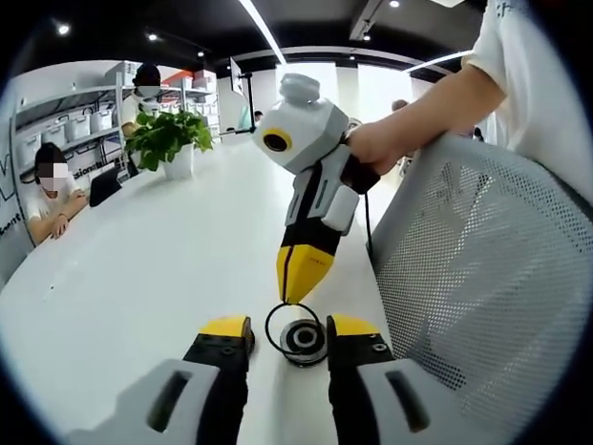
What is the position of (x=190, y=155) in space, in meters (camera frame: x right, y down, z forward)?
(-0.417, -0.266, 0.685)

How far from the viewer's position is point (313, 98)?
0.148 m

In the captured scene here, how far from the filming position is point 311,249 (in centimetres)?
14.3

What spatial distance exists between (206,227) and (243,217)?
7.3 cm

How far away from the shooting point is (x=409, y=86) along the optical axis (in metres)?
4.332

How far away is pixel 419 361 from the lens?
12.3 cm

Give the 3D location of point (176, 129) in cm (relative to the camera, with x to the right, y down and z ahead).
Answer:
(-43.5, -33.9, 58.0)

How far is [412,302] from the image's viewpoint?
171 mm

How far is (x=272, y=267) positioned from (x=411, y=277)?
16.5cm

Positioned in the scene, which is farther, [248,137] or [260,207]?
[248,137]

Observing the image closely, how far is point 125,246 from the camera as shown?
0.290 meters

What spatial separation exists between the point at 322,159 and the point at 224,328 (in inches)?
6.10

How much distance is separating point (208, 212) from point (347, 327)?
0.379 metres

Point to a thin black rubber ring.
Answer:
(277,323)

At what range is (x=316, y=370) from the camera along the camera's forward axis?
0.433 feet

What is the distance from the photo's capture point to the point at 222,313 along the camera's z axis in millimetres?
185

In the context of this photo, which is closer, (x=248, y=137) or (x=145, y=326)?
(x=145, y=326)

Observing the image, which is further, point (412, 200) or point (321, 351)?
point (412, 200)
